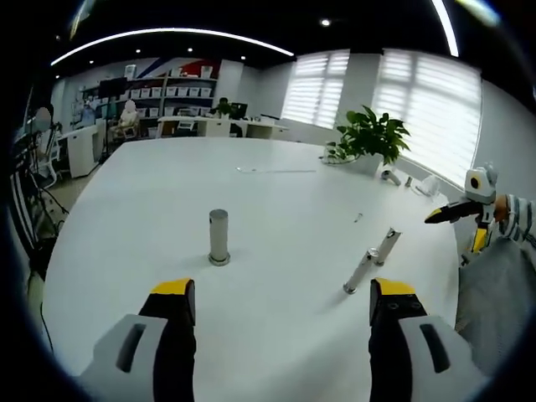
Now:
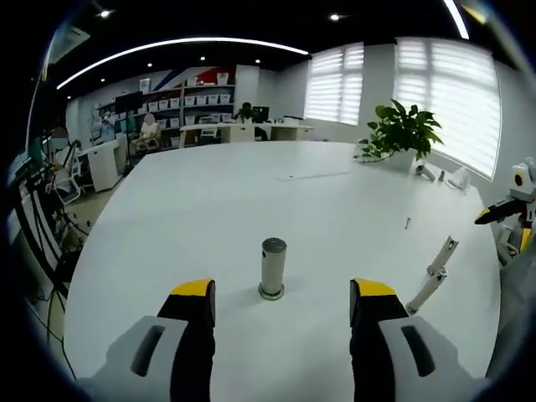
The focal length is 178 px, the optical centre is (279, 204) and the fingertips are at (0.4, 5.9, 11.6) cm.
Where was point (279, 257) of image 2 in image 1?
[222, 223]
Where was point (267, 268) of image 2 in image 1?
[215, 233]
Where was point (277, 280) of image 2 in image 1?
[223, 248]
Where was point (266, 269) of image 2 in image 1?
[214, 234]
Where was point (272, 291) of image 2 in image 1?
[219, 258]
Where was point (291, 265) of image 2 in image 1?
[240, 241]
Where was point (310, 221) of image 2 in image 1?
[264, 209]
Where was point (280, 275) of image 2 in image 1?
[225, 243]
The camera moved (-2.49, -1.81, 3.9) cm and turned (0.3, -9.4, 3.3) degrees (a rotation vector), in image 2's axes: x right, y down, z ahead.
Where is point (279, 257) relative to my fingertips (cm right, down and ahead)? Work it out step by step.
Match in image 1: (222, 223)
Lens distortion: small
Corrected for the turn = (222, 223) rotated by (-0.3, 9.4, -3.3) degrees = (254, 226)
Disparity in y = 226 - 257 = -31 px
Pixels from centre = 226 - 204 = 22 px
Depth = (focal length × move down - pixels from centre × move ahead) / disparity = (178 × (-1.81) - 22 × 3.9) / (-31) = (-322.18 - 85.8) / (-31) = -407.98 / (-31) = 13.2 cm
Right of the camera = (x - centre x) × depth / focal length = (279 - 279) × 13.2 / 178 = 0.0 cm
Down from the camera = (y - centre y) × depth / focal length = (257 - 204) × 13.2 / 178 = 3.9 cm
Offset = (right, down, depth) - fingertips = (0.0, 3.9, 13.2) - (0.4, 5.9, 11.6) = (-0.4, -2.0, 1.6) cm
Would closing now pinch that exact spot? no
